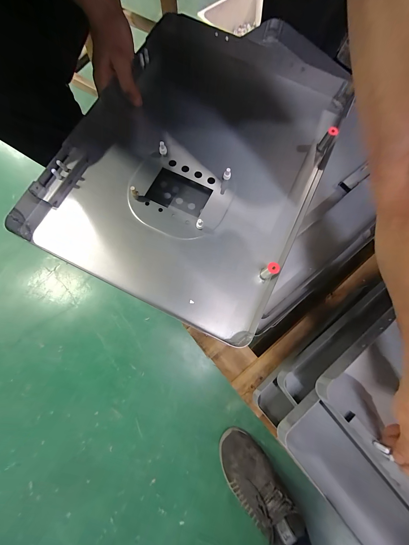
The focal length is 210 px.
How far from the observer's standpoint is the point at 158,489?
464 mm

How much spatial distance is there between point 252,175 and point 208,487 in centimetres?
67.8

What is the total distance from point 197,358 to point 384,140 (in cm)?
52.6

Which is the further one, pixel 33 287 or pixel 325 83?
pixel 33 287

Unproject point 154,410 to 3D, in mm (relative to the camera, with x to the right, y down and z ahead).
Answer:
(-128, 351, 507)

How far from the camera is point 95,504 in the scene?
1.480 feet

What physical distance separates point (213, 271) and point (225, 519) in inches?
23.55

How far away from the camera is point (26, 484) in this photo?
450mm

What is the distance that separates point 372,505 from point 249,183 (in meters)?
0.525

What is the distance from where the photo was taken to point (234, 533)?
0.452 metres

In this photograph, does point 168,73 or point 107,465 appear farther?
point 107,465

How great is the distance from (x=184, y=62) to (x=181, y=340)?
582 millimetres

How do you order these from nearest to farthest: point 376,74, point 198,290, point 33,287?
point 376,74
point 198,290
point 33,287

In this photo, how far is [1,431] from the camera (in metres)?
0.476

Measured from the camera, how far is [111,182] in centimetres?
33.2

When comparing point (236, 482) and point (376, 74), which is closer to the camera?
point (376, 74)

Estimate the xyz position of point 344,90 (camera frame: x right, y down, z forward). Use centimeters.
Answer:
(22.7, -29.4, 37.2)

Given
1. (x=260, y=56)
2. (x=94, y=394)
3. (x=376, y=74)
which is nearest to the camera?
(x=376, y=74)

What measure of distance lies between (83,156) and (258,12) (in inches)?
37.92

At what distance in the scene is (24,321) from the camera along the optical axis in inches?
21.38

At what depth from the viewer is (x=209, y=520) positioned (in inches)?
17.99

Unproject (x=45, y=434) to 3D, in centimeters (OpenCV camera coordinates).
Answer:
(-39.4, 40.2, 47.9)

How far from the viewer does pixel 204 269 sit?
0.296m
